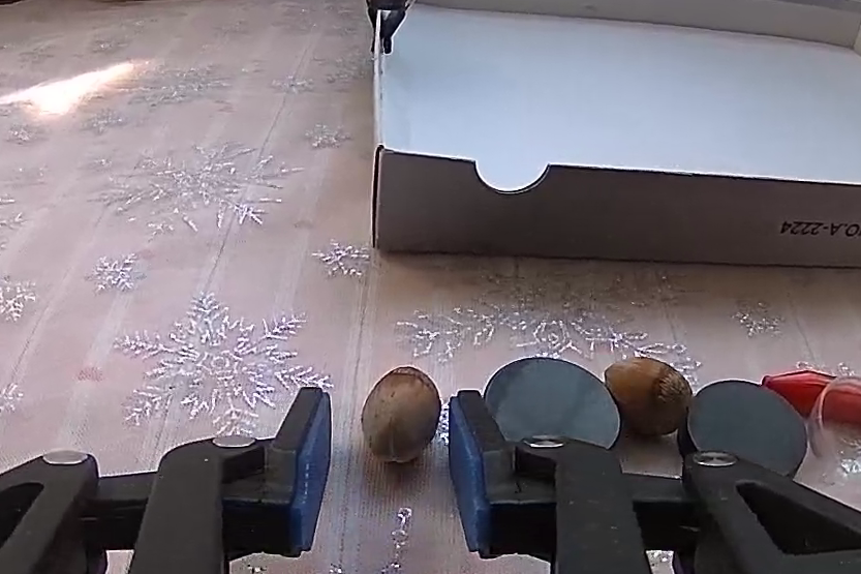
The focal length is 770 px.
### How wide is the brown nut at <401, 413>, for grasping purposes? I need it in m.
Approximately 0.017 metres

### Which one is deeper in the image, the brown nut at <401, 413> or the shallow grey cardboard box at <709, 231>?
The shallow grey cardboard box

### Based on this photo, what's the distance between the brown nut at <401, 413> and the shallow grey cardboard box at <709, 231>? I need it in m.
Approximately 0.121 metres

